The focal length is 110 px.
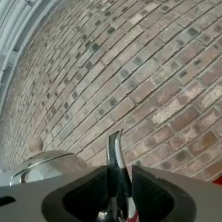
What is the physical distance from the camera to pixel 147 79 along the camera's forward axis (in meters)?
0.406

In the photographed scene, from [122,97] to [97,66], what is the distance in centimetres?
20.7

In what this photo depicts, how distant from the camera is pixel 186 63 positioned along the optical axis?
338 mm

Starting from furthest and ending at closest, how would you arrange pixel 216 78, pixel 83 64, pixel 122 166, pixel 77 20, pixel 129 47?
pixel 77 20, pixel 83 64, pixel 129 47, pixel 216 78, pixel 122 166

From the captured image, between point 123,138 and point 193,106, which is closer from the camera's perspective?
point 193,106

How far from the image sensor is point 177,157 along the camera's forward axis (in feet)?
1.148

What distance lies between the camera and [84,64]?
1.807ft

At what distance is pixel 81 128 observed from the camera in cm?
55.5

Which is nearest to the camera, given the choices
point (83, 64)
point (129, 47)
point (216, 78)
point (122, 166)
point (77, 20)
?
point (122, 166)

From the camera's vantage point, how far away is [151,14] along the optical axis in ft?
1.281

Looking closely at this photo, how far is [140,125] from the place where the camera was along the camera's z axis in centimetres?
41.8

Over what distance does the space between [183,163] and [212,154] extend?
0.115m

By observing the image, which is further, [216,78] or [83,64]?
[83,64]

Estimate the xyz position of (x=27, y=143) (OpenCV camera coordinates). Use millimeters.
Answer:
(-783, 294, 874)

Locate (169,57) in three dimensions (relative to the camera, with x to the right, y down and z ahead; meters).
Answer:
(0.221, -0.207, 0.365)

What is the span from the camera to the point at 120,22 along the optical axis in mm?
458

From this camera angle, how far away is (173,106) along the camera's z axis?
1.185ft

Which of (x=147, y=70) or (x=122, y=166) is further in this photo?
(x=147, y=70)

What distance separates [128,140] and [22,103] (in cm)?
106.5

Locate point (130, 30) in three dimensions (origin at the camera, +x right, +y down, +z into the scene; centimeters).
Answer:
(8.3, -37.1, 43.8)

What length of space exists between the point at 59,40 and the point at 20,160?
128.6 cm

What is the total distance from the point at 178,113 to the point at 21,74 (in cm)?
138.6

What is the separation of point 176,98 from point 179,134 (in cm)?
13.4
